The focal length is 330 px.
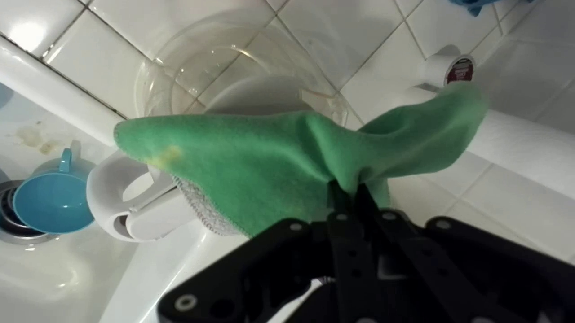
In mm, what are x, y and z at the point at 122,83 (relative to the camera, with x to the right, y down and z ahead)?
(-146, -71, 288)

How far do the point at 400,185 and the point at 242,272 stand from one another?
37.8 centimetres

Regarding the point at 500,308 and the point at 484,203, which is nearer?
the point at 500,308

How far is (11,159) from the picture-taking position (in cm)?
44.6

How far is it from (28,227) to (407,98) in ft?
1.84

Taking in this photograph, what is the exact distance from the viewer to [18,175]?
1.502 ft

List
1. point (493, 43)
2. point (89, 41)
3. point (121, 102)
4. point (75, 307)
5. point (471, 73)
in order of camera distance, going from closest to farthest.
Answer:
1. point (89, 41)
2. point (121, 102)
3. point (471, 73)
4. point (493, 43)
5. point (75, 307)

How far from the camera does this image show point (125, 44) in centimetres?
27.6

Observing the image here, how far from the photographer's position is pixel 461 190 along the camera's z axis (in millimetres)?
380

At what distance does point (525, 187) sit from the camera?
33.4 cm

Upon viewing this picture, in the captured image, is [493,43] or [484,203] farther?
[493,43]

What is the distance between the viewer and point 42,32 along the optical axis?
0.25 metres

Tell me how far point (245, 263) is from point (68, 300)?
22.84 inches

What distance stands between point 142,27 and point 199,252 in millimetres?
249

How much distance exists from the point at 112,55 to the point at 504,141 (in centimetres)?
35.5

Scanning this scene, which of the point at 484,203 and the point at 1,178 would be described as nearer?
the point at 484,203

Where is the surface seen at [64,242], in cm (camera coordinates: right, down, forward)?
(-35.4, 12.3, 51.8)

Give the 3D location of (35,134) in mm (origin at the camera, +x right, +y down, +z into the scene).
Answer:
(-342, -39, 443)

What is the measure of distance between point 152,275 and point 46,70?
10.53 inches

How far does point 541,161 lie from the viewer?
0.28 m

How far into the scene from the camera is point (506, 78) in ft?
1.40

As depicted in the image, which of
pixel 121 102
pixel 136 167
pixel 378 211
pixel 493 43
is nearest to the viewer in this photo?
pixel 378 211

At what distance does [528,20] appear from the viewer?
444mm
